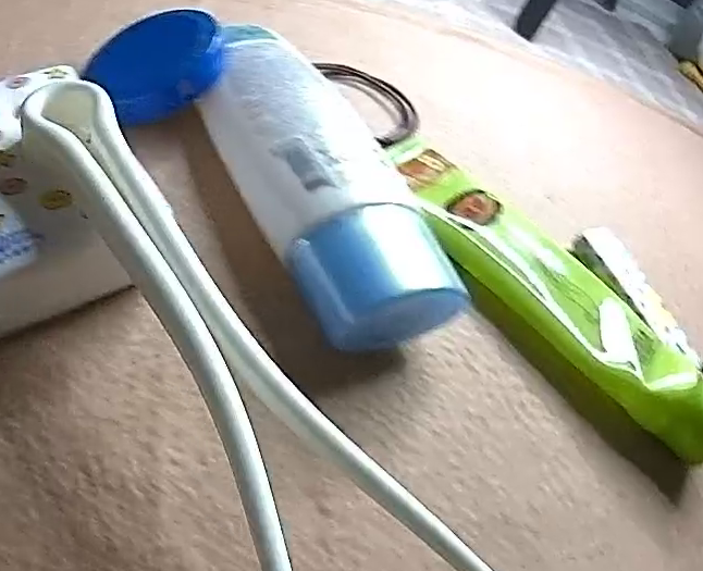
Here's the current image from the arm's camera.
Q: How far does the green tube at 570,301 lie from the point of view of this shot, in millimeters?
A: 216mm.
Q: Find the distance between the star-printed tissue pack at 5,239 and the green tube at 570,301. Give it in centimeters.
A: 17.0cm.
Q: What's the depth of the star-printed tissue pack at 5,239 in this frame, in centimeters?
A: 14.2cm.
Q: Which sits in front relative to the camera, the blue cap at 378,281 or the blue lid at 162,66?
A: The blue cap.
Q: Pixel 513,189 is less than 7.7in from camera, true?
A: Nope.
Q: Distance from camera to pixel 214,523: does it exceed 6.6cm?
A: Yep.
